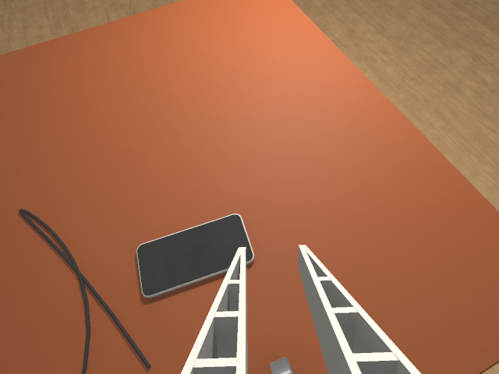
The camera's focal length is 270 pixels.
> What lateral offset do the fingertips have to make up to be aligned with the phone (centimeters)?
left: 8.3
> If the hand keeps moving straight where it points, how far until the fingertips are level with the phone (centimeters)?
19.6
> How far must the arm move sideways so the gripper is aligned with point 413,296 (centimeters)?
right: 18.7
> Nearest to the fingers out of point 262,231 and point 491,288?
point 262,231
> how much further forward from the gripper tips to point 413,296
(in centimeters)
15.3
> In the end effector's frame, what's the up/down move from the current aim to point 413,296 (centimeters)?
down: 15.4
